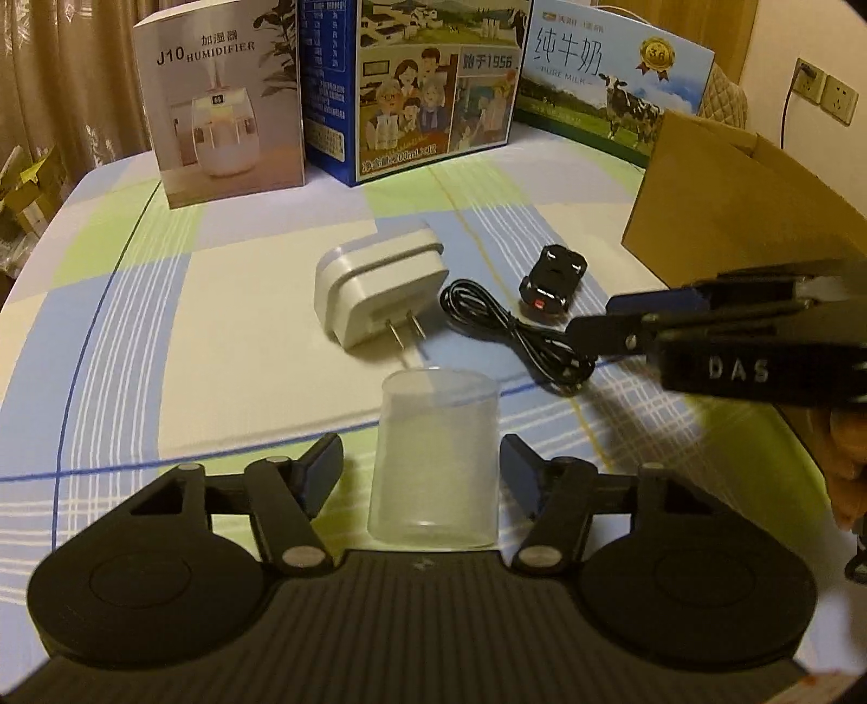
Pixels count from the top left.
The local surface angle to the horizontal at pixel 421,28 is 89 deg.
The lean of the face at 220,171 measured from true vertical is 1 deg.
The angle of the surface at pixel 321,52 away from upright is 1 deg.
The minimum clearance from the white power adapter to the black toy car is 6 centimeters.
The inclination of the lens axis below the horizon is 50 deg.
